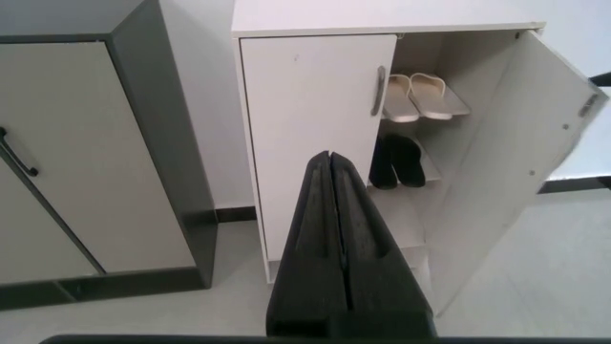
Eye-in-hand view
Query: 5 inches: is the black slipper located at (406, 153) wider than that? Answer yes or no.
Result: No.
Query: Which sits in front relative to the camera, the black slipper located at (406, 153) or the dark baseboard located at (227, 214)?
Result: The black slipper.
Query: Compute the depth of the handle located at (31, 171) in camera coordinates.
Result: Approx. 24 inches.
